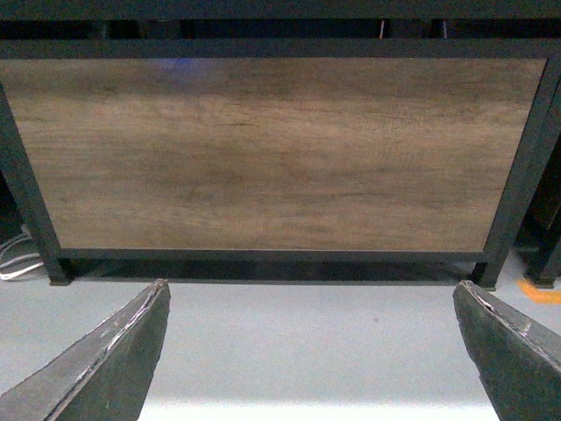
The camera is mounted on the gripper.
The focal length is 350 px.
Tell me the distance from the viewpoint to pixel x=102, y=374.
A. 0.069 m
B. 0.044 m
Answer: A. 0.069 m
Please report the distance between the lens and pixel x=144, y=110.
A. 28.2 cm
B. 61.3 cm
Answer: B. 61.3 cm
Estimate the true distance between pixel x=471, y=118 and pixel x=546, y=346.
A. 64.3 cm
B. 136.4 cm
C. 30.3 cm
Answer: A. 64.3 cm
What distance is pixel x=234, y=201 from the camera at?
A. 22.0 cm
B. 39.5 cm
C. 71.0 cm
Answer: C. 71.0 cm
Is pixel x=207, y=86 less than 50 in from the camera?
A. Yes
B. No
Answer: A. Yes
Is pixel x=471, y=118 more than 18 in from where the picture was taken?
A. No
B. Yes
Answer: B. Yes
